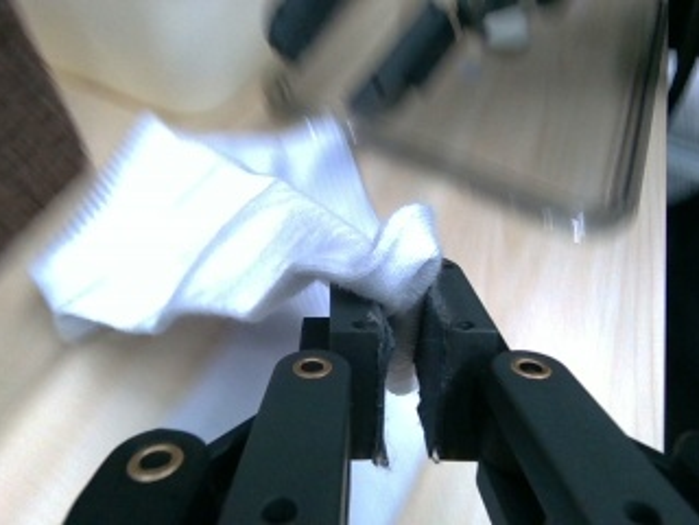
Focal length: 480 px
Give the 3D distance separating point column 466, row 82 and the cloth near column 215, row 252. Use a full sentence.
Answer:
The distance of point column 466, row 82 from the cloth near column 215, row 252 is about 200 mm.
Say the depth of the cloth near column 215, row 252. Use a full sentence.
Answer:
Measured from the camera, the cloth near column 215, row 252 is 147 mm away.
Order point column 461, row 475 and point column 378, row 414 by distance to the camera: which is closest? Use a full sentence.
Answer:
Of the two, point column 461, row 475 and point column 378, row 414, the one nearest the camera is point column 378, row 414.
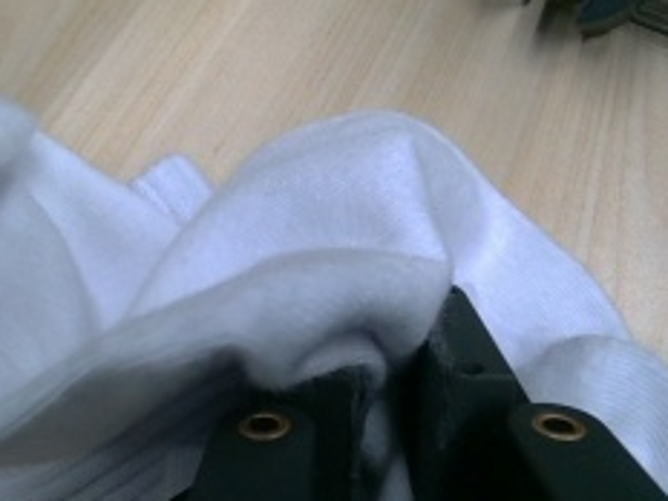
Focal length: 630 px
Give the 3D distance separating the wooden table near column 182, row 41 and point column 208, row 56. Use a full sentence.
Answer:
The distance of the wooden table near column 182, row 41 from point column 208, row 56 is about 8 mm.
Say the depth of the wooden table near column 182, row 41. Use a full sentence.
Answer:
Measured from the camera, the wooden table near column 182, row 41 is 161 mm away.
Order point column 321, row 76 and point column 470, row 323 by distance to the camera: which is closest? Use a full sentence.
Answer:
Of the two, point column 321, row 76 and point column 470, row 323, the one nearest the camera is point column 470, row 323.
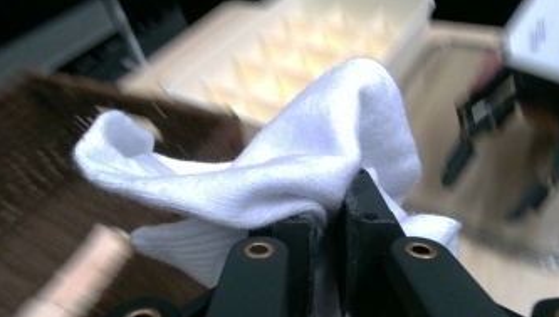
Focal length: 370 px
Give the 3D distance separating point column 480, row 51 and the white compartment tray near column 324, row 36. Use a full sentence.
Answer:
The distance of point column 480, row 51 from the white compartment tray near column 324, row 36 is about 204 mm.
Say the depth of the white compartment tray near column 324, row 36. Use a full sentence.
Answer:
Measured from the camera, the white compartment tray near column 324, row 36 is 484 mm away.
Order point column 393, row 101 and point column 266, row 269 by distance to the camera: which is closest? Use a full sentence.
Answer:
Of the two, point column 393, row 101 and point column 266, row 269, the one nearest the camera is point column 266, row 269.
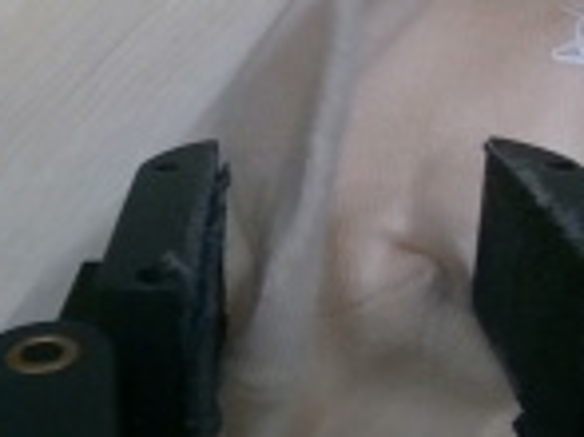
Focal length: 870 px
Give the 3D distance separating point column 280, row 77 and point column 268, row 355. Use a full sentence.
Answer:
The distance of point column 280, row 77 from point column 268, row 355 is about 41 mm.
Say the depth of point column 248, row 152. Use a full sentence.
Answer:
Measured from the camera, point column 248, row 152 is 112 mm away.
Order point column 450, row 117 and point column 89, row 391 by distance to the camera: which is closest? Use a full sentence.
Answer:
Of the two, point column 450, row 117 and point column 89, row 391, the one nearest the camera is point column 89, row 391.
